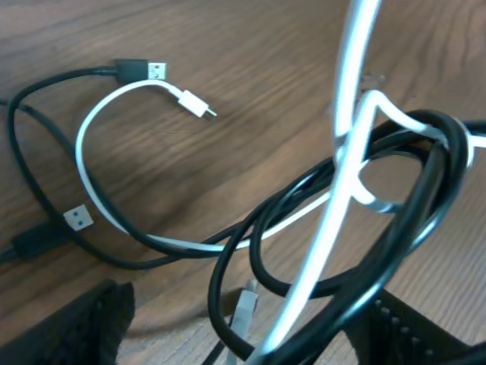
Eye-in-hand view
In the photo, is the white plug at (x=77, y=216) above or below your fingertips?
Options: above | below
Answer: above
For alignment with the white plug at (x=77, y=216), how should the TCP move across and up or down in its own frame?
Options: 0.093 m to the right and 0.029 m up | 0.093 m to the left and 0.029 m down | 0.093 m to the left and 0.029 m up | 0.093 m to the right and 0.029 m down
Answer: 0.093 m to the left and 0.029 m down
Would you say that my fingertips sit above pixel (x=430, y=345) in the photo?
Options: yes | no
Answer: yes
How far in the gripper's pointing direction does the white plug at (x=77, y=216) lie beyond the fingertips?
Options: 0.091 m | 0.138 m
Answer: 0.091 m
